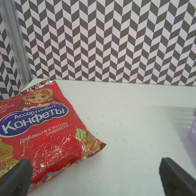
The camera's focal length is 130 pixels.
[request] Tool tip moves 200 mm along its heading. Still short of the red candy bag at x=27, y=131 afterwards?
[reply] no
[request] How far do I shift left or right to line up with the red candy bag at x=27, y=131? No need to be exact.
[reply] left by 109 mm
